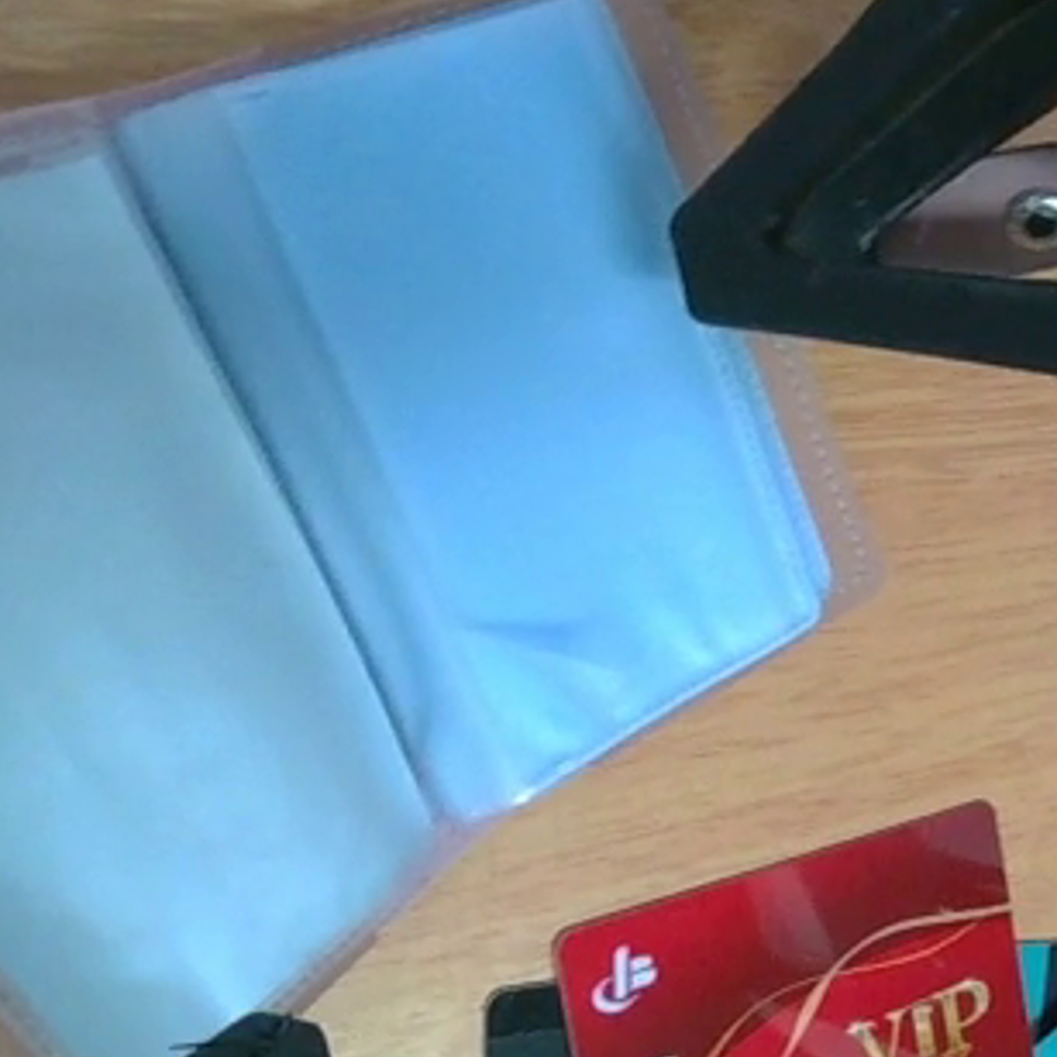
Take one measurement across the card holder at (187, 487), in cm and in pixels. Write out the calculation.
True size ≈ 10.8 cm
Edge pixels: (13, 114), (346, 956)
Apparent size = √((346 - 13)² + (956 - 114)²) = 905 px
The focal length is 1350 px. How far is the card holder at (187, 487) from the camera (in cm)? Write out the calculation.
Distance = focal length · true size / apparent size = 1350 · 10.8 / 905 = 16.1 cm
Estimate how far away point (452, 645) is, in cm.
17.5
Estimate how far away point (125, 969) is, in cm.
14.7
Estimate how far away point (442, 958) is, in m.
0.189
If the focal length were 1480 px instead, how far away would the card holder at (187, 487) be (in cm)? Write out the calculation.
Distance = focal length · true size / apparent size = 1480 · 10.8 / 905 = 17.7 cm
